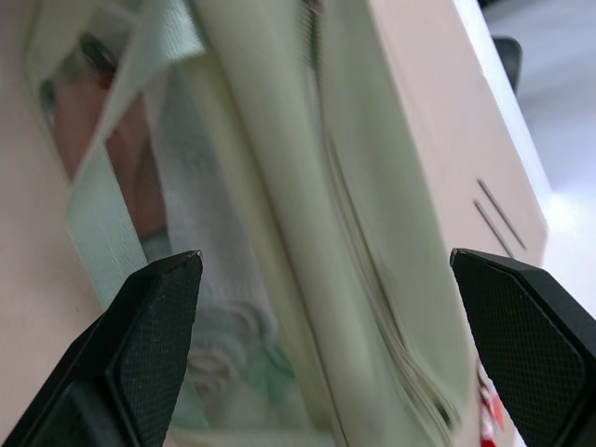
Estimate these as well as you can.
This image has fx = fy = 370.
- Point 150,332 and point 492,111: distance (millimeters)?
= 731
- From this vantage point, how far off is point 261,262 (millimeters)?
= 110
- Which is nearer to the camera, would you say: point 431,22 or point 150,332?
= point 150,332
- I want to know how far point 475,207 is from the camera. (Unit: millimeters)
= 529
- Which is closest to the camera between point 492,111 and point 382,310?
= point 382,310
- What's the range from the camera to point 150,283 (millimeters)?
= 74
